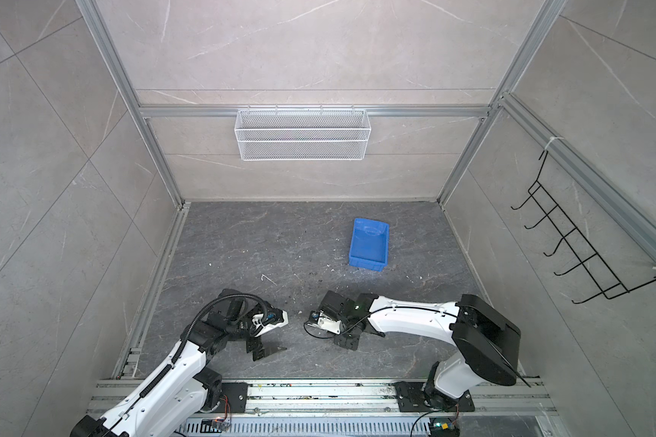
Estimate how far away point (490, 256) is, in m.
0.99
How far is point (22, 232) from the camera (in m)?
0.56
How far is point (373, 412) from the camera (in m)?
0.74
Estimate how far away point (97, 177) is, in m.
0.77
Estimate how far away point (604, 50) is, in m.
0.62
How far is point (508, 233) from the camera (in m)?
0.91
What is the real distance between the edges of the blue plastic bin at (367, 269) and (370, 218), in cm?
21.8
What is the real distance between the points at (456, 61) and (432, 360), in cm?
90.3
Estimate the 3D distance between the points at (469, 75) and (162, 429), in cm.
121.3
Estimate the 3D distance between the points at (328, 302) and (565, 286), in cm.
61.8
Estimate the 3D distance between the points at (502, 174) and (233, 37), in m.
0.96
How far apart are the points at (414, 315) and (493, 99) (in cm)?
82.4
